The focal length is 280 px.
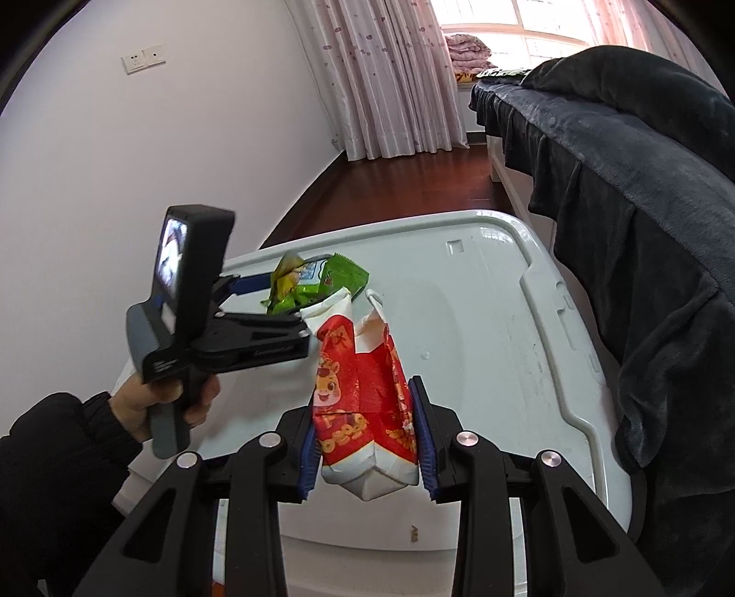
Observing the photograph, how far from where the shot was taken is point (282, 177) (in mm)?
1174

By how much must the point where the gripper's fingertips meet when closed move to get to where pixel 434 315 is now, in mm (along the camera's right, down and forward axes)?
(61, -39, 139)

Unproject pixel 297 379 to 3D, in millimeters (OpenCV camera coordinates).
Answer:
(-70, 59, 262)

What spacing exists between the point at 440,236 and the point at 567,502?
13.24 inches

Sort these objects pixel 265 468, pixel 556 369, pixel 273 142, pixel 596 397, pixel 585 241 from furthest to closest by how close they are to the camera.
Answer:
pixel 273 142 > pixel 585 241 > pixel 556 369 > pixel 596 397 > pixel 265 468

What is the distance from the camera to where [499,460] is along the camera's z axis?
0.063m

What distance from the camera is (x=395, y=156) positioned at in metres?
1.642

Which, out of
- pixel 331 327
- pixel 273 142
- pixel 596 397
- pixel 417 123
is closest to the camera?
pixel 331 327

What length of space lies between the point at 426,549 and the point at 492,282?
0.251 m

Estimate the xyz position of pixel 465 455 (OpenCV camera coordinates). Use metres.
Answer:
(0.026, 0.038, 0.068)

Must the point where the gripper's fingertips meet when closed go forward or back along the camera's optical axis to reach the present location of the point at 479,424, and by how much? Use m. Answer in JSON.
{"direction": "forward", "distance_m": 0.058}

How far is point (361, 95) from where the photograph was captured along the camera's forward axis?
1.360 m

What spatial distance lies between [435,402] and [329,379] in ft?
0.462

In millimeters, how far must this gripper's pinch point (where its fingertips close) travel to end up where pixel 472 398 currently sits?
110

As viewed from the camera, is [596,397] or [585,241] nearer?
[596,397]

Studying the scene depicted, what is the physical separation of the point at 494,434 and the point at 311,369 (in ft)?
0.571

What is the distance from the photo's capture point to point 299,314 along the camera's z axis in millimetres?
212

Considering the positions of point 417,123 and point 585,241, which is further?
point 417,123

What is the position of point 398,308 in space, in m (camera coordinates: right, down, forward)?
(0.029, -0.010, 0.287)

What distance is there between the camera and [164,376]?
0.436 feet

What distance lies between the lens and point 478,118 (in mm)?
793

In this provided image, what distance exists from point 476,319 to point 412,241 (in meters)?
0.149

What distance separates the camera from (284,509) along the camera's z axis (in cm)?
17.6

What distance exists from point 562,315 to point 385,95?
69.05 inches

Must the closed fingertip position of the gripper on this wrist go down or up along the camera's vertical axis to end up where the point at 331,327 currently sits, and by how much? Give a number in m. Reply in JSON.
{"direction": "up", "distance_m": 0.033}

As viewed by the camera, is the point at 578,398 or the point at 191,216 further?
the point at 578,398

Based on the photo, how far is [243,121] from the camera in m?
0.860
